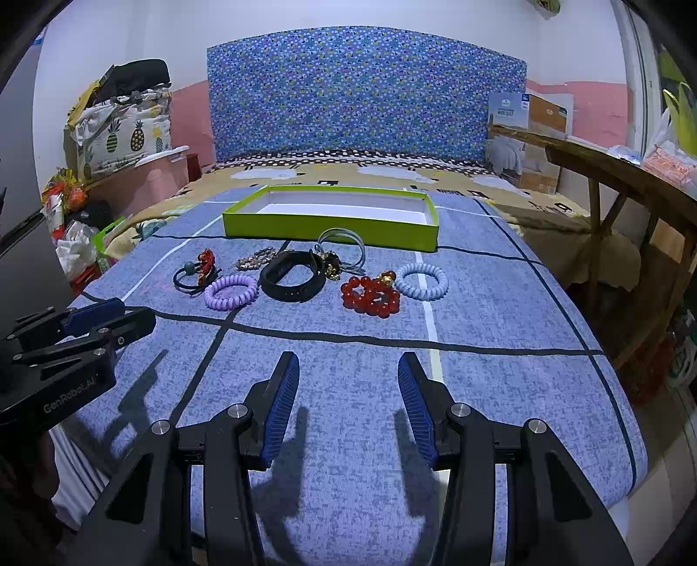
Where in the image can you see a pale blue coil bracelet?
[421, 280]

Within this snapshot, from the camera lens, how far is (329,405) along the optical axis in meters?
0.143

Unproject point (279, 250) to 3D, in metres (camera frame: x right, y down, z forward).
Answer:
(-0.078, -0.048, 0.300)

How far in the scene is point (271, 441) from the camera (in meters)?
0.071

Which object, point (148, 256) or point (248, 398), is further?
point (148, 256)

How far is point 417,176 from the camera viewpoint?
3.349 ft

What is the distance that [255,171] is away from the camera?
3.464 feet

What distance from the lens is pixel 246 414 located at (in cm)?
7.2

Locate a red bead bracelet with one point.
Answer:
(370,296)

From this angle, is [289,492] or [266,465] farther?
[289,492]

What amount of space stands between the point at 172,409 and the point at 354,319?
0.145 metres

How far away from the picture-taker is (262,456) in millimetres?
61

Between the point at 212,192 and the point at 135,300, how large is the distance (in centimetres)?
71.2

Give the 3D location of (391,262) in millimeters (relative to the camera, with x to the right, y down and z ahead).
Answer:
(47, -31, 278)

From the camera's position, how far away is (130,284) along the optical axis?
9.50 inches

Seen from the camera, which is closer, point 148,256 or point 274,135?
point 148,256

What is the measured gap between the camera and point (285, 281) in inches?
9.67

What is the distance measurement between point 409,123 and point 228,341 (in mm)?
1551

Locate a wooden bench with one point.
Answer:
(619, 182)

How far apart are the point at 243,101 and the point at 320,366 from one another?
166.8 centimetres
